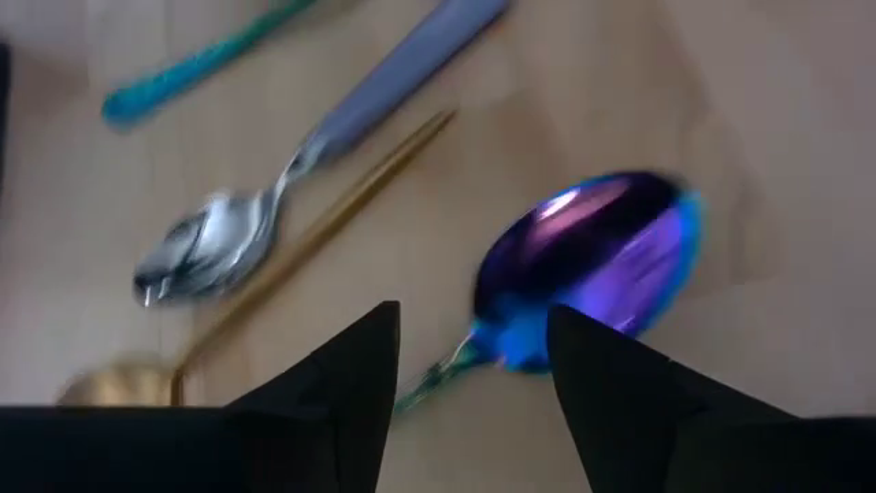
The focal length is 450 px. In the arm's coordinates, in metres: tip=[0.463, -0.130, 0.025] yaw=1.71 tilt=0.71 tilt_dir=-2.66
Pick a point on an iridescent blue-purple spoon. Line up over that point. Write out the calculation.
Iridescent blue-purple spoon: at (590, 260)
Going straight down, the gripper lands at: (483, 329)
Offset right in the picture ≈ 0.026 m
Offset up in the picture ≈ 0.013 m
Picture right, in the arm's axes = (cos(yaw), sin(yaw)) = (cos(1.71), sin(1.71)) = (-0.139, 0.990)
Picture up, in the arm's axes = (-sin(yaw), cos(yaw)) = (-0.990, -0.139)
Move = offset right · picture right + offset up · picture up = 0.026 · (-0.139, 0.990) + 0.013 · (-0.990, -0.139) = (-0.016, 0.024) m
Goal = tip + move = (0.463, -0.130) + (-0.016, 0.024) = (0.447, -0.106) m
Distance to move = √((-0.016)² + 0.024²) = 0.029 m
Lined up before the move (within 0.02 m)? 0.029 ≥ 0.02, so no
